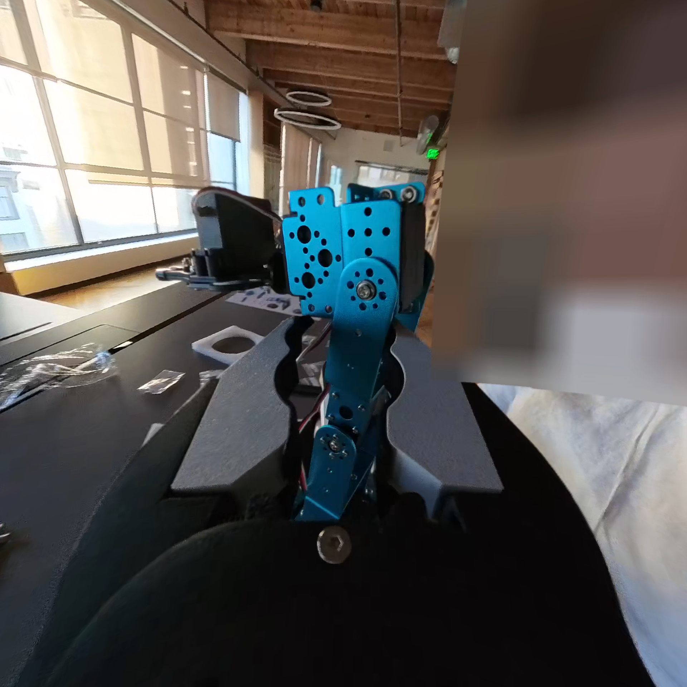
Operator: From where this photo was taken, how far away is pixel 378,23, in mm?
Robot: 3888
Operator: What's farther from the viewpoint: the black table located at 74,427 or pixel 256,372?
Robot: black table located at 74,427
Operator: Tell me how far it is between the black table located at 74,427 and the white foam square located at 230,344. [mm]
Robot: 291
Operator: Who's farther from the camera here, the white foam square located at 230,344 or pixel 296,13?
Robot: pixel 296,13
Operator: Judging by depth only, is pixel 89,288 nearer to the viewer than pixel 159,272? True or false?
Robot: false
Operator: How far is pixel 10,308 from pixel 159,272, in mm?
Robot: 1972
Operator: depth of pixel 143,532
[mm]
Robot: 55
